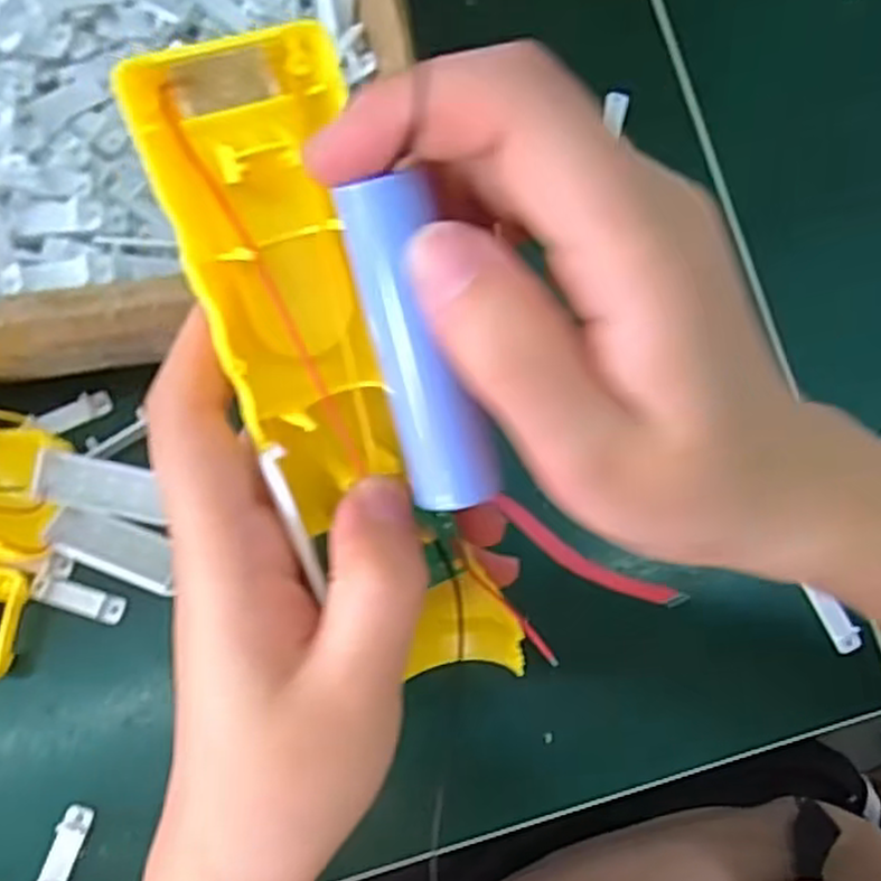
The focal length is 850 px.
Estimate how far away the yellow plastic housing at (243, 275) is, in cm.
17.9
